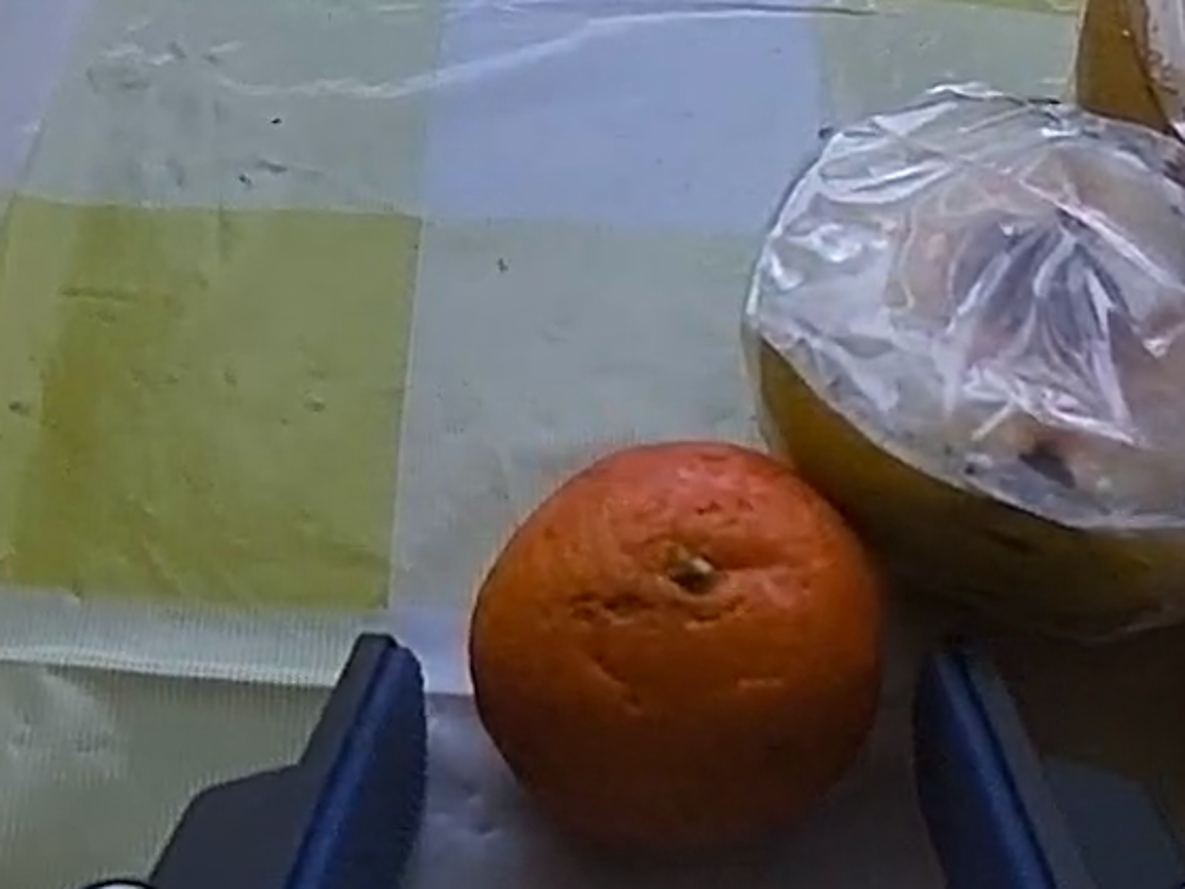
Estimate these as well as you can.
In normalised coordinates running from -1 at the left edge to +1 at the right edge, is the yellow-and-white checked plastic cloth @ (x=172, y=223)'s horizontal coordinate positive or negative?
negative
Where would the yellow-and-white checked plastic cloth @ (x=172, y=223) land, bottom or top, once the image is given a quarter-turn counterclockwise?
bottom
